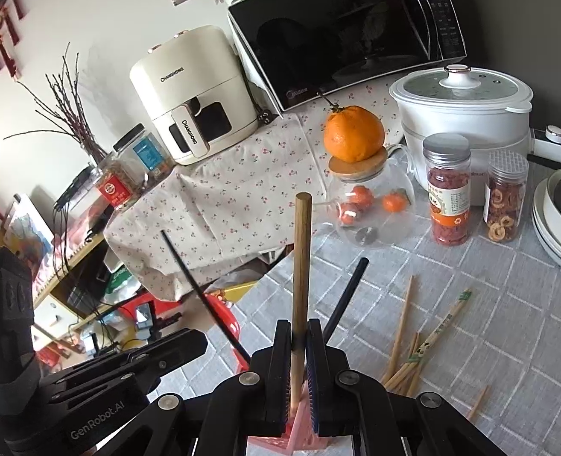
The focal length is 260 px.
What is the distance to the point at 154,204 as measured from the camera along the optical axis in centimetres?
59.1

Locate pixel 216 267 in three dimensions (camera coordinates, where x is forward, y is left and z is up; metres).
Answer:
(0.682, 0.172, -0.103)

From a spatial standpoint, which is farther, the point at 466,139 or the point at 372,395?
the point at 466,139

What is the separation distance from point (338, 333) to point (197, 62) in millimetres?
545

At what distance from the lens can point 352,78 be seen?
439 millimetres

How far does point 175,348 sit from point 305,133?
482 mm

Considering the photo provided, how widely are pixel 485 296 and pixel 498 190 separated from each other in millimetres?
131

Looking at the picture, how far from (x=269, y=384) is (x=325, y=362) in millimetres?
21

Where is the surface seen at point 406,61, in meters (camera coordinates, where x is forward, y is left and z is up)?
(0.416, -0.245, 0.353)

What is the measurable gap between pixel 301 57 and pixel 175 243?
0.527m

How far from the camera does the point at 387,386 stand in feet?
0.709

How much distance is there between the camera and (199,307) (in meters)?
0.837

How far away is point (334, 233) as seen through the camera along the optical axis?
0.428 meters

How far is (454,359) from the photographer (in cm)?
20.8

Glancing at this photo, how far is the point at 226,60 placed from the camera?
1.565 ft

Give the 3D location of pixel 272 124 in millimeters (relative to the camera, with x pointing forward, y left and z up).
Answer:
(550, 20, 230)

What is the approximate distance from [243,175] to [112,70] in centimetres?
60.7

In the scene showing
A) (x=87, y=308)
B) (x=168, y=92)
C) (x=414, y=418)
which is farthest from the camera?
(x=87, y=308)

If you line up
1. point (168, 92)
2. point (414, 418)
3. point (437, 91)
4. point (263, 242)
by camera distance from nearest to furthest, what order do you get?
point (414, 418), point (437, 91), point (168, 92), point (263, 242)

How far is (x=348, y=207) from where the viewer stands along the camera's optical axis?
1.264 ft

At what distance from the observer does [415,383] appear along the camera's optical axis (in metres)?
0.211

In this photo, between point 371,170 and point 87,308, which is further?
point 87,308

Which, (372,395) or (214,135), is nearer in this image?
(372,395)
